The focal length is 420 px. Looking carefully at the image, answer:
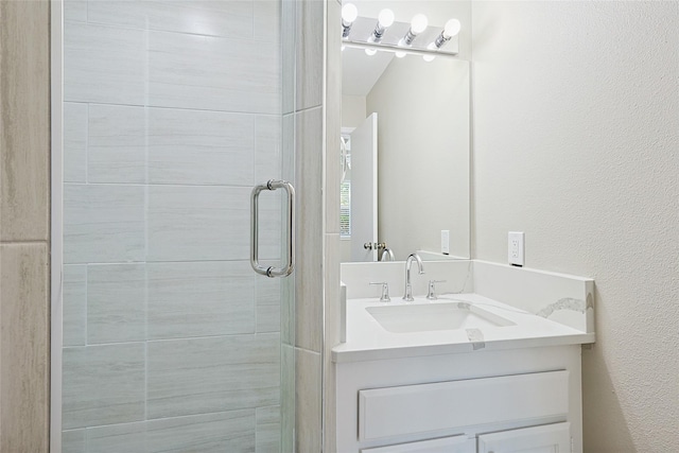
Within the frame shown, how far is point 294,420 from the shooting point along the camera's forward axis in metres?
1.14

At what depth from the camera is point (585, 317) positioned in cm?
121

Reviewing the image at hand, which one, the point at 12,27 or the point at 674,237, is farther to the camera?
the point at 674,237

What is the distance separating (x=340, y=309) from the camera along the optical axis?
1.11 meters

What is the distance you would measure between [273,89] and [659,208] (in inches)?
41.6

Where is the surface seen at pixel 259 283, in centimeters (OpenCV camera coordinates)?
(-23, 17, 121)

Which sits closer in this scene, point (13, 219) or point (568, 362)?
point (13, 219)

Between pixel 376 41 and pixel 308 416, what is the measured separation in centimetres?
143

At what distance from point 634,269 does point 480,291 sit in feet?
2.37

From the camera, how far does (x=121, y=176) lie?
1.08 meters

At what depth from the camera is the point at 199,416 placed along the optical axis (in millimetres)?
1188

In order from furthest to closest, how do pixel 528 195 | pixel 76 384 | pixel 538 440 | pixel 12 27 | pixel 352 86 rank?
1. pixel 352 86
2. pixel 528 195
3. pixel 538 440
4. pixel 76 384
5. pixel 12 27

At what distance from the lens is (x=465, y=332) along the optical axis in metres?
1.24

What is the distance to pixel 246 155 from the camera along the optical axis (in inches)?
49.1

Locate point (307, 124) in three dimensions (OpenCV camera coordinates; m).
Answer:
(-0.09, -0.27, 1.12)

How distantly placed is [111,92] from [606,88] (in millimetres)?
1327

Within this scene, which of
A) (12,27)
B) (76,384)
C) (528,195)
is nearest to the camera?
(12,27)

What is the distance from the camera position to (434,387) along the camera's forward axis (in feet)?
3.71

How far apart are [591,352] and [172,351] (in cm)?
120

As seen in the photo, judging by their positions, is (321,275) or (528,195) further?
(528,195)

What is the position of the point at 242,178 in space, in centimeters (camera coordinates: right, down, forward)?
(-28, -14, 123)

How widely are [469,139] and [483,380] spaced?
1084mm

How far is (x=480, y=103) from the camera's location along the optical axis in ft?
5.91
